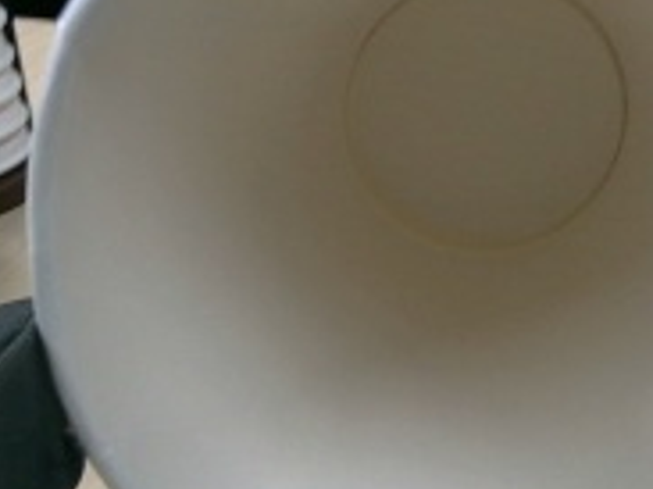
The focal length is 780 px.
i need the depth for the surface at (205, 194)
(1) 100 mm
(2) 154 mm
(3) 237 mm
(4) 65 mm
1
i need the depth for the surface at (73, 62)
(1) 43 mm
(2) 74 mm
2
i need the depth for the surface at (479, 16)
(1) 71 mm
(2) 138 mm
2
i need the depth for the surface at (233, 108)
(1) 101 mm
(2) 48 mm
1
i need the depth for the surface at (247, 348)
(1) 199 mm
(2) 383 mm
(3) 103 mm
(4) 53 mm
3
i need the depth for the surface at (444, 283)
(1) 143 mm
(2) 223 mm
1
